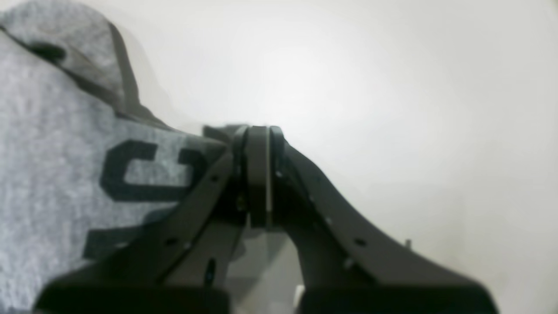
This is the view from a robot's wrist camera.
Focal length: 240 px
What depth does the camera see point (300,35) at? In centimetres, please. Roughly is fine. 11 centimetres
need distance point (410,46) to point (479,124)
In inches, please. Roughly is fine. 2 inches
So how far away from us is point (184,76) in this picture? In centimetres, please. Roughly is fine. 11 centimetres
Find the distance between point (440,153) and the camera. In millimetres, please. 115 millimetres
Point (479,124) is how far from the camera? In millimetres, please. 113 millimetres
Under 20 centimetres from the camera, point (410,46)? Yep
